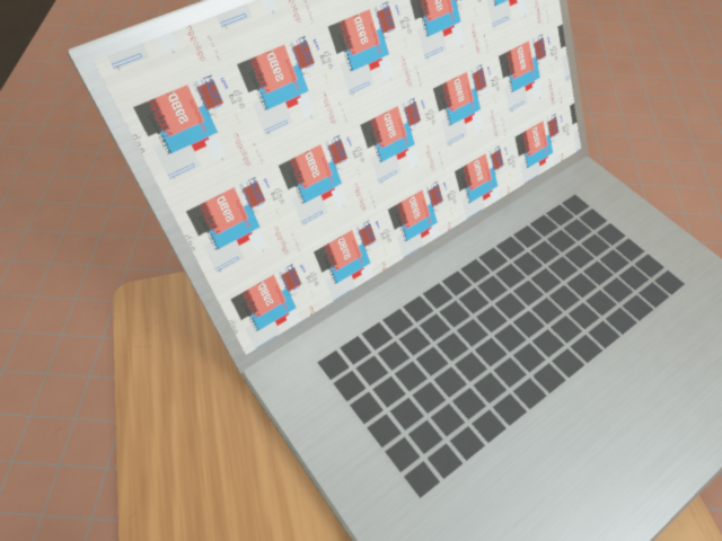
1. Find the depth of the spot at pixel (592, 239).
Around 47 centimeters.
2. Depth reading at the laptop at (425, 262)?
Around 45 centimeters.
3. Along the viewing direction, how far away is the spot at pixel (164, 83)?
Around 33 centimeters.
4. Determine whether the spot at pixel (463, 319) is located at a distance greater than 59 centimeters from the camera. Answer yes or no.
No.
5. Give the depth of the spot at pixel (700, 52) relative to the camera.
Around 63 centimeters.
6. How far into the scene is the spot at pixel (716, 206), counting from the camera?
Around 51 centimeters.
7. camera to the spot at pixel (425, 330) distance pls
Around 42 centimeters.
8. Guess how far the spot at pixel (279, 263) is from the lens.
Around 39 centimeters.
